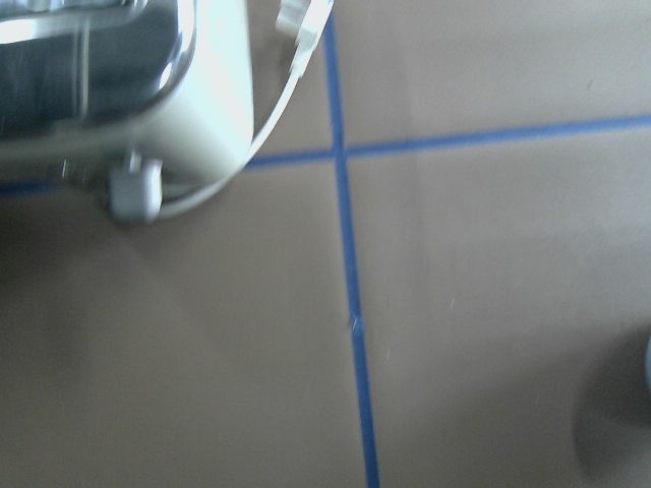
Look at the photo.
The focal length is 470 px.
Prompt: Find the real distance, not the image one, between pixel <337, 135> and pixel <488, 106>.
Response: 12.2 cm

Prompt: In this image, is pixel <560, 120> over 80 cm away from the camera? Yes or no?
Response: no

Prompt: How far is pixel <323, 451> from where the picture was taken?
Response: 36.4 cm

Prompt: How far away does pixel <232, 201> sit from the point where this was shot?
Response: 37.2 cm

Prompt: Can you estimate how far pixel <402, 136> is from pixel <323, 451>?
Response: 25.3 cm

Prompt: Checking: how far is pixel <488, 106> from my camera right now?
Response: 37.3 cm

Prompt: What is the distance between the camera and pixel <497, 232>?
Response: 37.0 cm

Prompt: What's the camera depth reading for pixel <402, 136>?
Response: 37.3 cm

